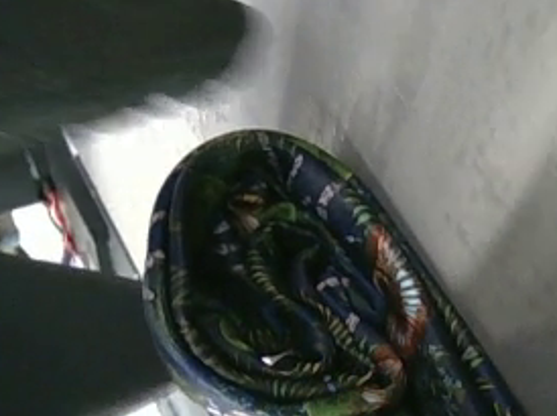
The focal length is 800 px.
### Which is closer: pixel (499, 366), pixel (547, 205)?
Pixel (547, 205) is nearer the lens.

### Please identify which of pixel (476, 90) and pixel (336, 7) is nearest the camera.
I'd say pixel (476, 90).

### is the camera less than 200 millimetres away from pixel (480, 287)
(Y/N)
Y

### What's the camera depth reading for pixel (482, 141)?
Close to 106 millimetres.

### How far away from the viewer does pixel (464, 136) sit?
The depth is 109 millimetres.

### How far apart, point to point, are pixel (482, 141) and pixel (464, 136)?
I'd say 4 millimetres.

